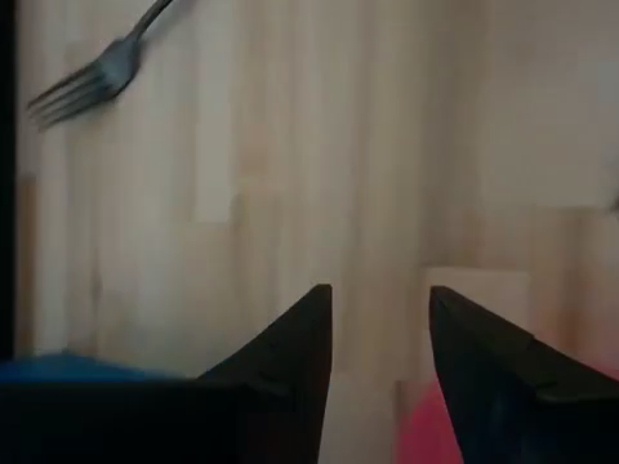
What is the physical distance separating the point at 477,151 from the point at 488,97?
0.023 metres

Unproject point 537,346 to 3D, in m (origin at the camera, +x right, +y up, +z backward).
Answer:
(0.040, -0.020, -0.069)

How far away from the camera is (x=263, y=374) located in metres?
0.061

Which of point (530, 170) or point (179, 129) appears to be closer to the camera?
point (530, 170)

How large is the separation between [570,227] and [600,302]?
0.101ft

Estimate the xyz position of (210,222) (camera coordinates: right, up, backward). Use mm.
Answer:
(-49, 5, -219)

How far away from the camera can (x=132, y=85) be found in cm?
24.0

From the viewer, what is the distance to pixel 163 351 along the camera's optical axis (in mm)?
231

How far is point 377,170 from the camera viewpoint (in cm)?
18.4

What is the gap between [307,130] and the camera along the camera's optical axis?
0.198 metres

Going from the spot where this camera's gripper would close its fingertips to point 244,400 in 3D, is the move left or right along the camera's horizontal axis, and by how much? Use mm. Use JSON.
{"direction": "left", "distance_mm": 27}

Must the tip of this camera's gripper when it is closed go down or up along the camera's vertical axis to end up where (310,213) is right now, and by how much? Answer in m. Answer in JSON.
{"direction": "up", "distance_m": 0.029}

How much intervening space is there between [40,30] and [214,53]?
12.8cm

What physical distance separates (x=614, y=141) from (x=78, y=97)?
0.885 feet

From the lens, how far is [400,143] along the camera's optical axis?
7.08 inches

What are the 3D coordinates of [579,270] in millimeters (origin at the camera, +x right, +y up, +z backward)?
(105, -15, -151)

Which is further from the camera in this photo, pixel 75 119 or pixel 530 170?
pixel 75 119

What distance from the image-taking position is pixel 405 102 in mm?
179

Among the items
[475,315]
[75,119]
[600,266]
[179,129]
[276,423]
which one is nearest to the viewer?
[276,423]

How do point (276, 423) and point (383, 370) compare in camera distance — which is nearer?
point (276, 423)

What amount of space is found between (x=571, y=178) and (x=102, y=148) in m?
0.240

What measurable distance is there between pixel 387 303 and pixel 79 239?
18.4 centimetres

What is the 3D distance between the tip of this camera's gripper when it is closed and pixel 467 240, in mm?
77

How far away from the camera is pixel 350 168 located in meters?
0.189

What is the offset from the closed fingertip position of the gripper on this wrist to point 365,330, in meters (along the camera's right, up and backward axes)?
(0.004, -0.024, -0.078)

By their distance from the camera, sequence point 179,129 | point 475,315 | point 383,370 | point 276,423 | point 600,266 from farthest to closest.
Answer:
point 179,129 → point 383,370 → point 600,266 → point 475,315 → point 276,423

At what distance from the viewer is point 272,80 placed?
0.674 feet
